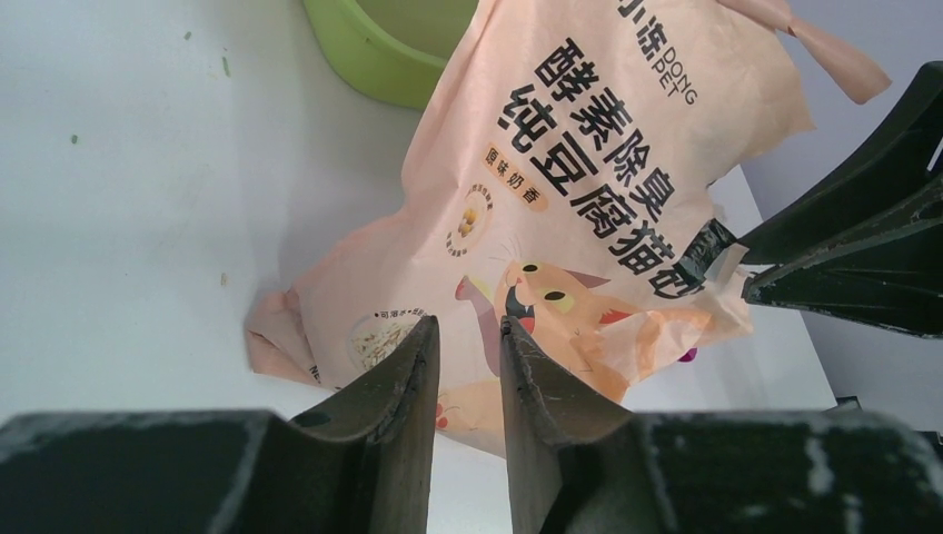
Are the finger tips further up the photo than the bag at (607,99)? no
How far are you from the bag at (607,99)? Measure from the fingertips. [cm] roughly 13.6cm
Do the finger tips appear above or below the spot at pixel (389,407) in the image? above
